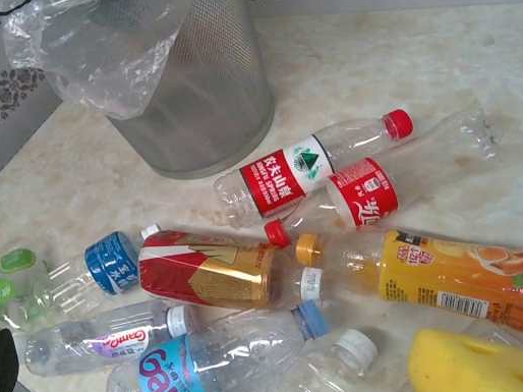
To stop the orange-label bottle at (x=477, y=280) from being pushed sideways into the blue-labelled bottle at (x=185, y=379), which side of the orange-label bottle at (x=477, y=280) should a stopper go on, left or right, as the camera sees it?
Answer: Left.
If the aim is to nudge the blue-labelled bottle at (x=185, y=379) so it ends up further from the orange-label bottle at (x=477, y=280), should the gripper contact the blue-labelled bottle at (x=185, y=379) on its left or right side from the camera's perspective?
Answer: Right.
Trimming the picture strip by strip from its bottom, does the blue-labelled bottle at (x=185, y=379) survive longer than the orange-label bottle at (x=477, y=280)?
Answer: No.
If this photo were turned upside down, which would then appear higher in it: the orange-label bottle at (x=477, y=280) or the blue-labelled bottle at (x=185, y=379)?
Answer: The blue-labelled bottle.
